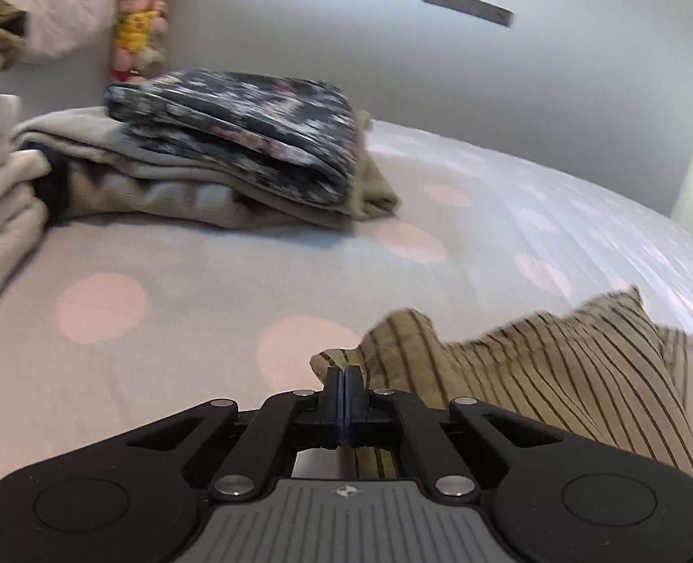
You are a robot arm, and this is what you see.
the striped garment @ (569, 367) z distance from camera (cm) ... 21.6
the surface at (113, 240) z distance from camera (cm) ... 27.2
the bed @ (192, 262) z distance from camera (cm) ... 26.8
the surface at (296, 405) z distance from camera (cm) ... 9.8
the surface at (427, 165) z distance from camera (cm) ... 59.2
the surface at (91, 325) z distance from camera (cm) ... 19.7
